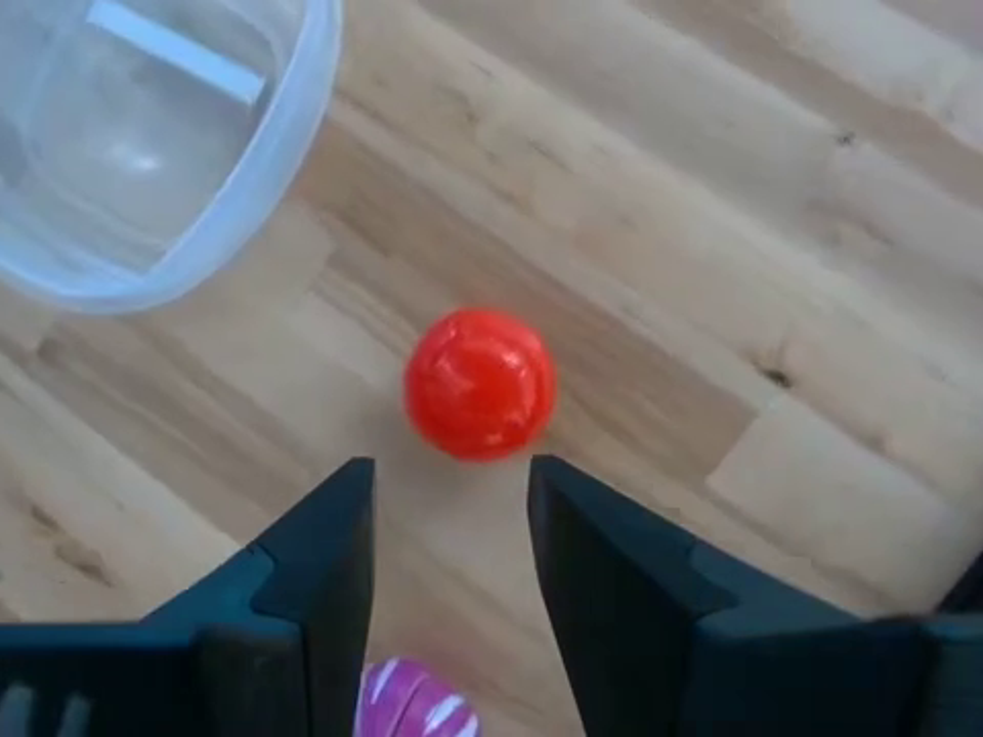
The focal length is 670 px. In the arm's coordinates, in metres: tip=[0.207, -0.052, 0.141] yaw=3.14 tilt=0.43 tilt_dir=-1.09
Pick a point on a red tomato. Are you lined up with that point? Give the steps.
Red tomato: pixel (478, 383)
Spot straight below the gripper: (499, 435)
Gap right in the picture ≈ -0.007 m
Gap up in the picture ≈ 0.018 m
Picture right, in the arm's axes = (cos(yaw), sin(yaw)) = (cos(3.14), sin(3.14)) = (-1.000, 0.002)
Picture up, in the arm's axes = (-sin(yaw), cos(yaw)) = (-0.002, -1.000)
Move = gap right × picture right + gap up × picture up = -0.007 × (-1.000, 0.002) + 0.018 × (-0.002, -1.000) = (0.007, -0.018) m
New position = tip + move = (0.207, -0.052) + (0.007, -0.018) = (0.214, -0.070) m
Length of the move = √(0.007² + (-0.018)²) = 0.019 m
Lined up (within 0.02 m)? 0.019 < 0.02, so yes
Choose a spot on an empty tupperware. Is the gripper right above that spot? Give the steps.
Empty tupperware: pixel (91, 125)
Spot straight below the gripper: (499, 435)
Gap right in the picture ≈ -0.177 m
Gap up in the picture ≈ 0.131 m
Picture right, in the arm's axes = (cos(yaw), sin(yaw)) = (cos(3.14), sin(3.14)) = (-1.000, 0.002)
Picture up, in the arm's axes = (-sin(yaw), cos(yaw)) = (-0.002, -1.000)
Move = gap right × picture right + gap up × picture up = -0.177 × (-1.000, 0.002) + 0.131 × (-0.002, -1.000) = (0.177, -0.131) m
New position = tip + move = (0.207, -0.052) + (0.177, -0.131) = (0.384, -0.183) m
Length of the move = √(0.177² + (-0.131)²) = 0.220 m
Lined up (within 0.02 m)? 0.220 ≥ 0.02, so no
